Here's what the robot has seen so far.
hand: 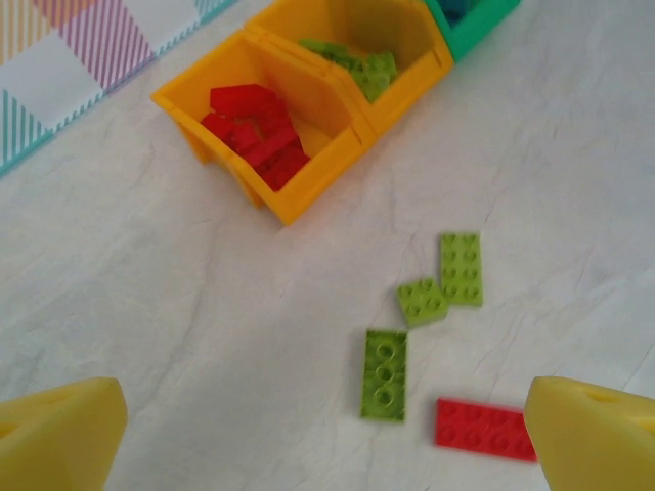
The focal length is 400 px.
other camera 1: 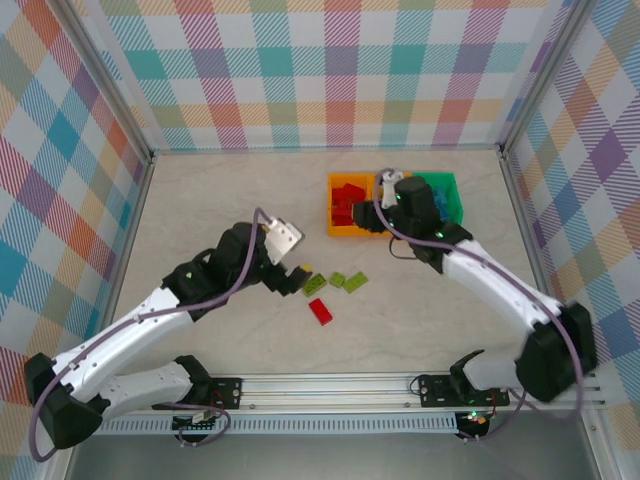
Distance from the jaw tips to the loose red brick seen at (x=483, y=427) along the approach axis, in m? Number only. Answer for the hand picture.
0.116
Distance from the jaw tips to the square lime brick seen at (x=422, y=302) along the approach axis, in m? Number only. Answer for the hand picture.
0.190
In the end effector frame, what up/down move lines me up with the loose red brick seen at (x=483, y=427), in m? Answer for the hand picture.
down: 0.150
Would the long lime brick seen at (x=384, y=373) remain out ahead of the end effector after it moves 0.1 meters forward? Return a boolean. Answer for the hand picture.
true
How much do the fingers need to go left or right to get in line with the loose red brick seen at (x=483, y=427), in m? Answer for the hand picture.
right: 0.106
